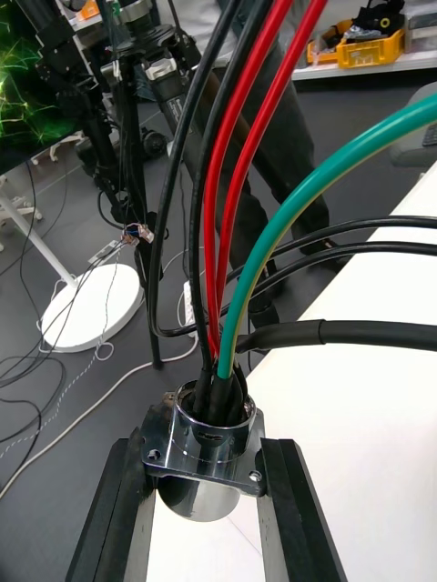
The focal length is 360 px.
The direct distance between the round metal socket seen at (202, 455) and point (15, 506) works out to 146.7 cm.
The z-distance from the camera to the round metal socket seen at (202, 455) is 10.2 cm.
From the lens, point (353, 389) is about 33.1 cm away.
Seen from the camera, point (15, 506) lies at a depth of 120.3 cm.
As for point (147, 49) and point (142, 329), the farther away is point (142, 329).
